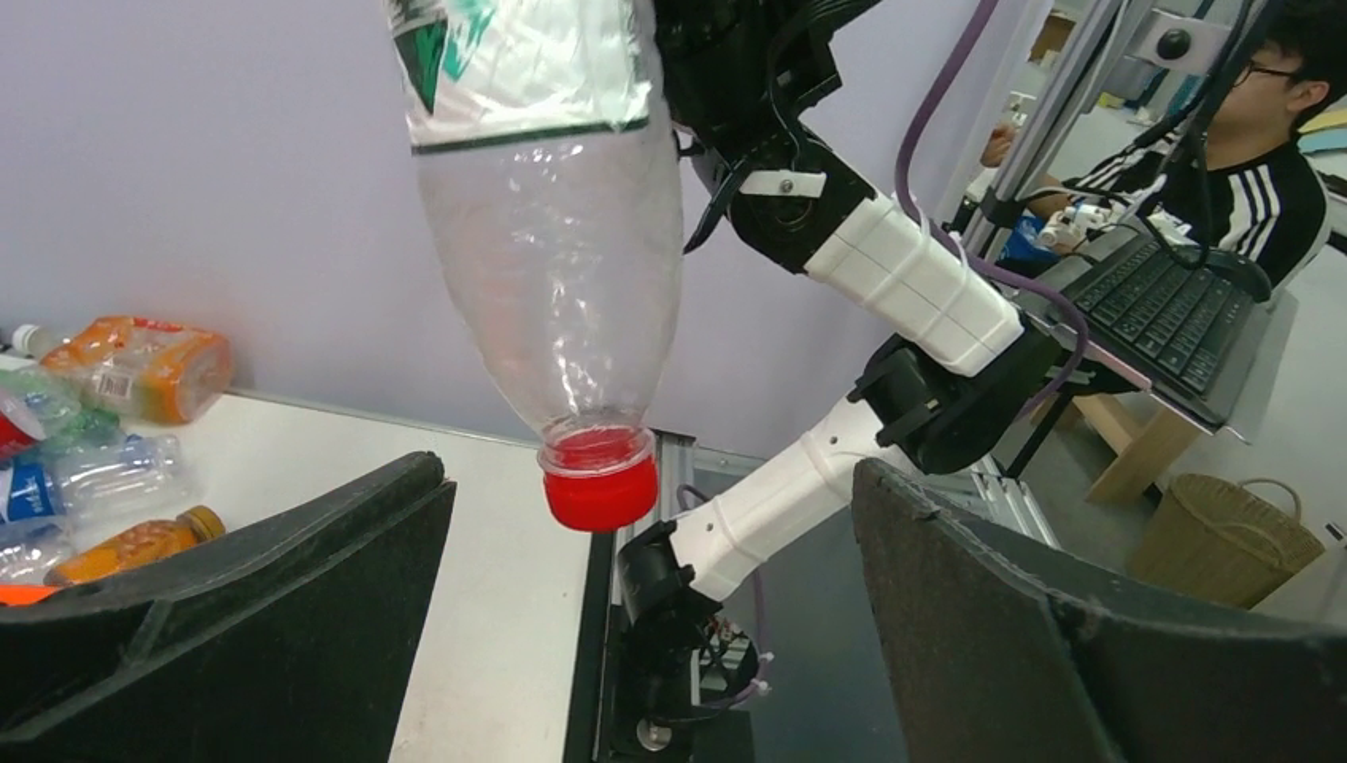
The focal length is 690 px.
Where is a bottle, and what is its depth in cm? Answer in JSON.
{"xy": [540, 127], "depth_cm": 13.7}
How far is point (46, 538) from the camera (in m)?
0.58
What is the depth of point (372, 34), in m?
0.61
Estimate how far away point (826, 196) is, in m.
0.34
